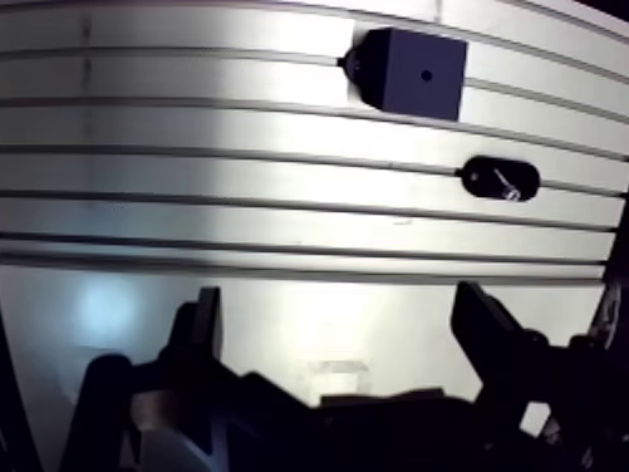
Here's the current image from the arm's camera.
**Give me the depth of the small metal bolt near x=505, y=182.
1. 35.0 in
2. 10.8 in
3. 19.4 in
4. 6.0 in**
3

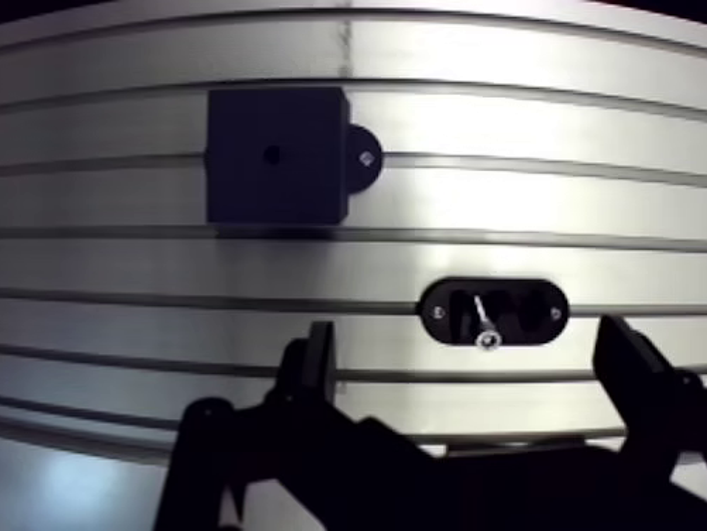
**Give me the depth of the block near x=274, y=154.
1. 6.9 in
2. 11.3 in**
2

